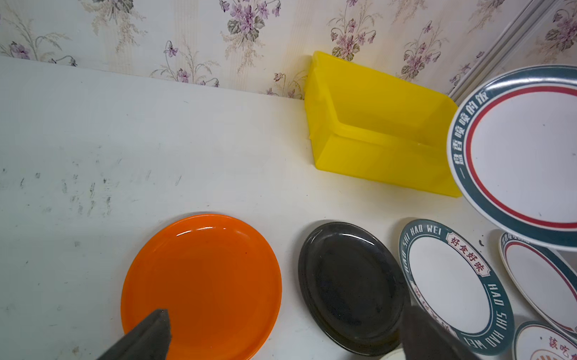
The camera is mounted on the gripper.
Camera-to-pixel column 14, row 82 range? Use a full sentence.
Relative to the camera, pixel column 14, row 82 sits at a depth of 33.8cm.
Camera distance of pixel column 102, row 198? Use a full sentence.
The depth of pixel column 102, row 198 is 27.6cm.
Compared with pixel column 166, row 70, is pixel column 100, row 83 closer to the camera? True or false?
true
Checking: how far is pixel column 14, row 82 from pixel column 100, row 83? Use a full sentence.
A straight line from pixel column 14, row 82 to pixel column 100, row 83 would be 9.8cm long.
Next, the distance between pixel column 166, row 70 and pixel column 128, row 32. Use a full sentence.
The distance separating pixel column 166, row 70 and pixel column 128, row 32 is roughly 7.6cm.
Next: pixel column 128, row 32 or pixel column 501, row 224, which is closer to the camera? Use a full sentence.
Of the two, pixel column 128, row 32 and pixel column 501, row 224, the one nearest the camera is pixel column 501, row 224.
What's the range from the camera to pixel column 295, row 40? Use a full sentence.
The distance between the lens and pixel column 295, row 40 is 50.6cm.
